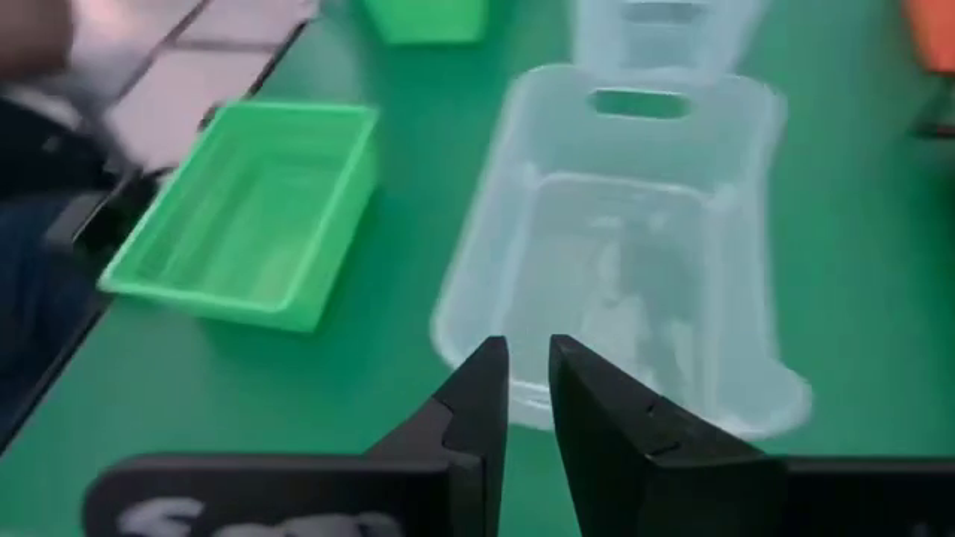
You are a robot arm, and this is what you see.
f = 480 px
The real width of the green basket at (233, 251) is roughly 12.3 centimeters.
